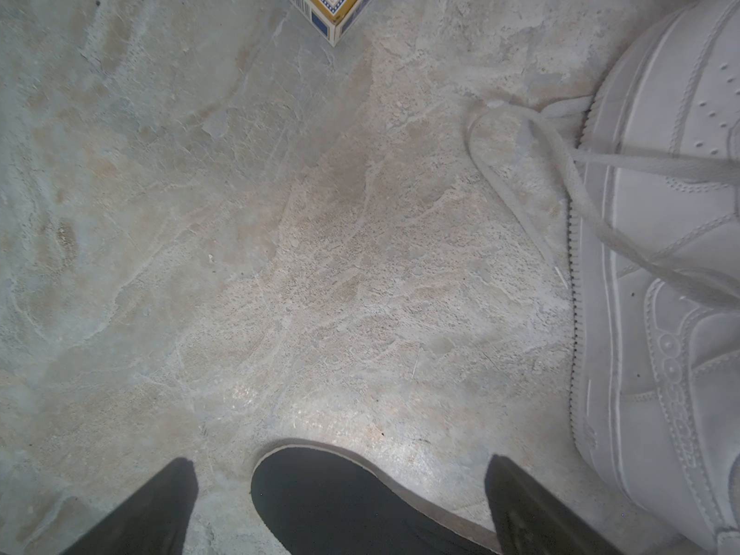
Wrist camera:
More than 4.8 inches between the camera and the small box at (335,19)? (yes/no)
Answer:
yes
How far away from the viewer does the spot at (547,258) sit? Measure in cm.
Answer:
From the lens, the spot at (547,258) is about 22.1 centimetres away.
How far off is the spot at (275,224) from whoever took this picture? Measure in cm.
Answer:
From the lens, the spot at (275,224) is about 20.0 centimetres away.
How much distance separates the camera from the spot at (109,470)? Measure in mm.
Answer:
The spot at (109,470) sits 198 millimetres from the camera.
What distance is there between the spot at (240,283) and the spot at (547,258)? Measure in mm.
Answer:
The spot at (240,283) and the spot at (547,258) sit about 207 millimetres from each other.
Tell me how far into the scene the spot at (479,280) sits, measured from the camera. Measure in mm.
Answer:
From the lens, the spot at (479,280) is about 217 millimetres away.
